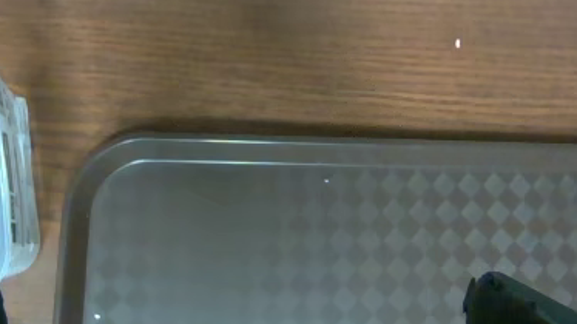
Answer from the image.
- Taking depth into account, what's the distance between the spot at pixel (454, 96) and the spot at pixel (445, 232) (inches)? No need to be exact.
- 4 in
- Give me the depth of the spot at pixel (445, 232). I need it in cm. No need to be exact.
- 34 cm
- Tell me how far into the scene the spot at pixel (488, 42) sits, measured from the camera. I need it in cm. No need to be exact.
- 37 cm
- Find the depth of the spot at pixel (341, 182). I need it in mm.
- 330 mm
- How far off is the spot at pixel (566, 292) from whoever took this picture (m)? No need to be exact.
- 0.35 m
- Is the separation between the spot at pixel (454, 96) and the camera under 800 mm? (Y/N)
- Y
